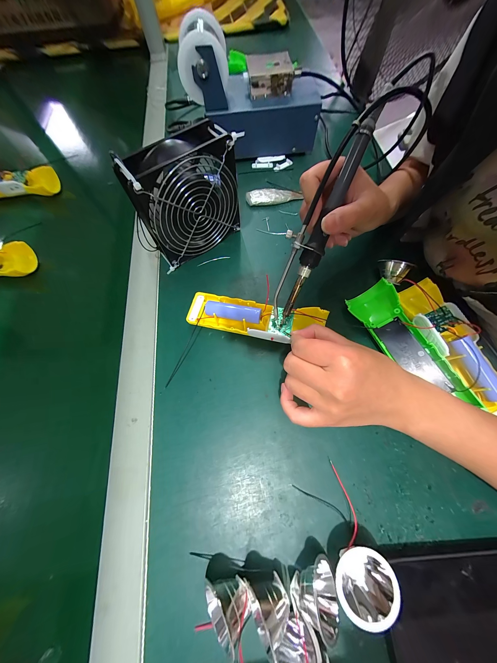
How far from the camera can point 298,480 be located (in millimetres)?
208

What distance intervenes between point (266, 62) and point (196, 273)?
0.333 metres

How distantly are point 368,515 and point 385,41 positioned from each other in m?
0.907

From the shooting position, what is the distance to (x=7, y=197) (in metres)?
0.376

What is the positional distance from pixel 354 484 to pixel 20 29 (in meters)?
1.186

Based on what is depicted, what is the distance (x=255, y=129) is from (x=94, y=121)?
2.641ft

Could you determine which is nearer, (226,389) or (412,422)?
(412,422)

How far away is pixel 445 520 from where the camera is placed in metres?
0.192

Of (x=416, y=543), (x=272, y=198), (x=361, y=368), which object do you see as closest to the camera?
(x=361, y=368)

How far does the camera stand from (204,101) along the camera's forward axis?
310mm

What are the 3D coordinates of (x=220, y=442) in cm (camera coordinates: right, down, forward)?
(-2.9, 11.7, 22.2)

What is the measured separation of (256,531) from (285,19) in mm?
1033

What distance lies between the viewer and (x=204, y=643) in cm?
16.9

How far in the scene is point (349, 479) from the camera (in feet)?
0.678

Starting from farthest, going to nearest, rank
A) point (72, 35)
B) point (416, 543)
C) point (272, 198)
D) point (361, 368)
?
point (72, 35) > point (272, 198) > point (416, 543) > point (361, 368)

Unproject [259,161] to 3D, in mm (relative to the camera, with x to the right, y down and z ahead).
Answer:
(19, -300, 374)

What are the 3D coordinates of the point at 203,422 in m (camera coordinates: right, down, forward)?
(-0.049, 0.099, 0.231)

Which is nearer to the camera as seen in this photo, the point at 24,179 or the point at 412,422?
the point at 412,422

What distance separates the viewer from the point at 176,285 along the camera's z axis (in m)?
0.296

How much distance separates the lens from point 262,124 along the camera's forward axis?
13.08 inches

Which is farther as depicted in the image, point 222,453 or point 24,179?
point 24,179

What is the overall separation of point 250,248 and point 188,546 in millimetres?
346

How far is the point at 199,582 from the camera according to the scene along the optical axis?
0.183m
